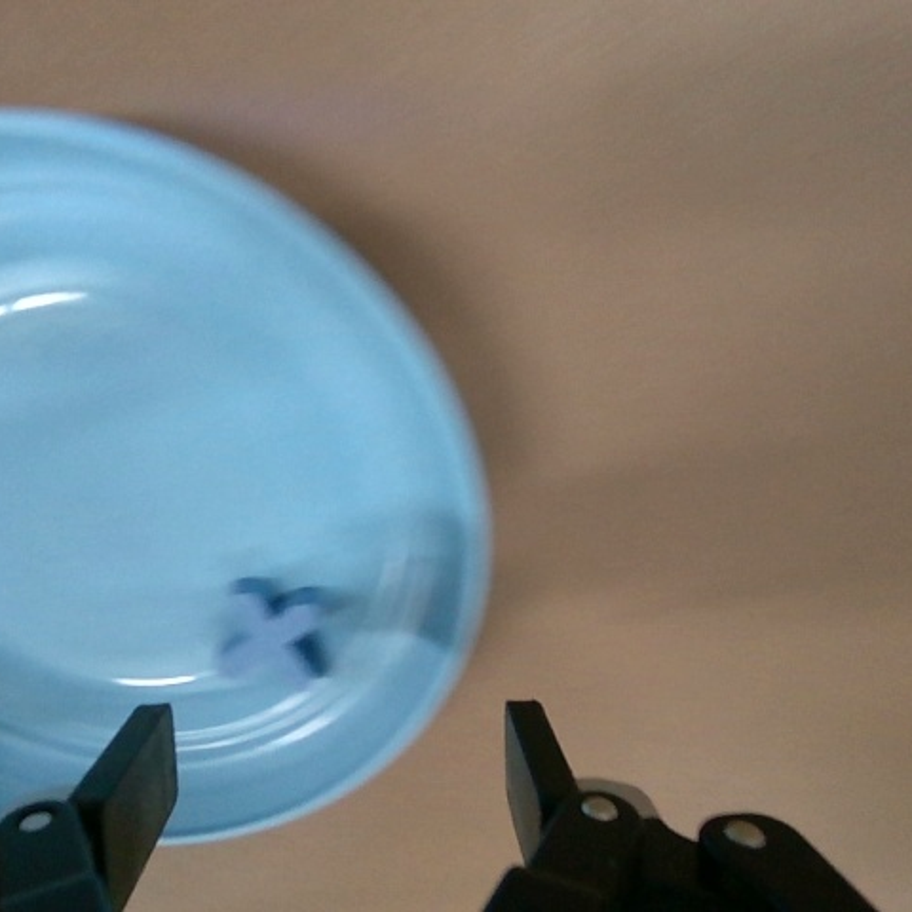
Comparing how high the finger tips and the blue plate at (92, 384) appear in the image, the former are lower.
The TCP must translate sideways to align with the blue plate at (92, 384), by 62 mm to the left.
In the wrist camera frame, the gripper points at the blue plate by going up.
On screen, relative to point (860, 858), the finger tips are higher.
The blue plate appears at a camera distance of 179 mm.
